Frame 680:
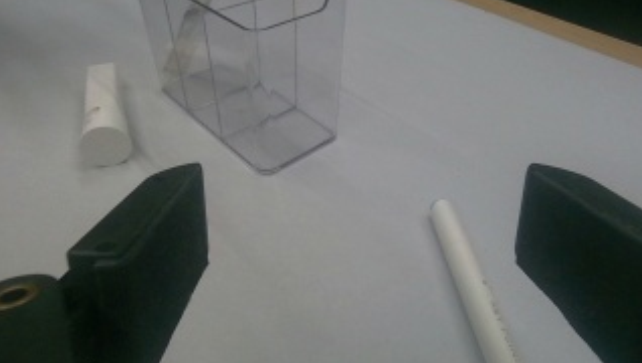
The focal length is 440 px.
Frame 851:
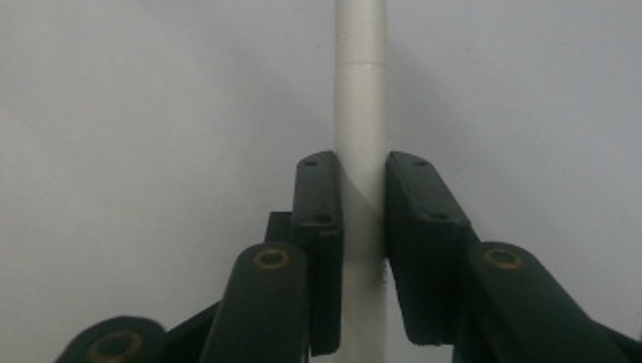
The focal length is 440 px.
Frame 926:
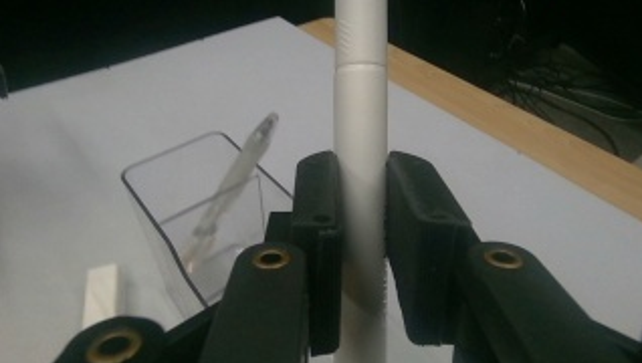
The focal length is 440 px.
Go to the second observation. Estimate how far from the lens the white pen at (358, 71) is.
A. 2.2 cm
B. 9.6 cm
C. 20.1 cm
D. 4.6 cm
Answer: B
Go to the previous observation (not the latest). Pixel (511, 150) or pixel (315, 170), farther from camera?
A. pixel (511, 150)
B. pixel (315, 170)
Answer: A
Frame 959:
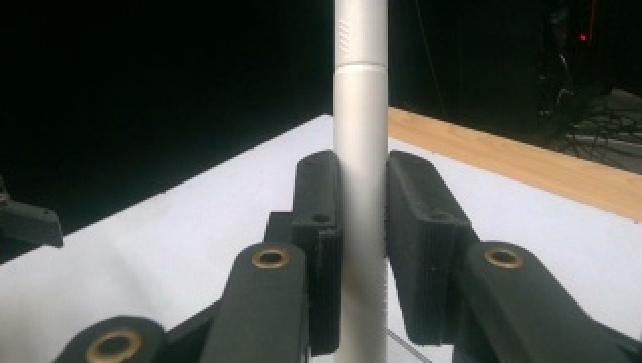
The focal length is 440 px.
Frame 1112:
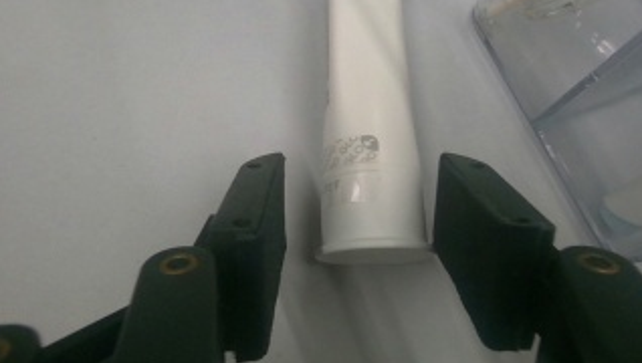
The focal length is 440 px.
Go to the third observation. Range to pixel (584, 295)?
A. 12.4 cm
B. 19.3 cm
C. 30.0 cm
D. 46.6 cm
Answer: C
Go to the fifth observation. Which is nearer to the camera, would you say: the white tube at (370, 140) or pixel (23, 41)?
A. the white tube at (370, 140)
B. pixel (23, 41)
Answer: A
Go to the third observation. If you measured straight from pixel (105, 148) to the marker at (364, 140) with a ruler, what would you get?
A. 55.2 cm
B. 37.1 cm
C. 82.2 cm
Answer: B
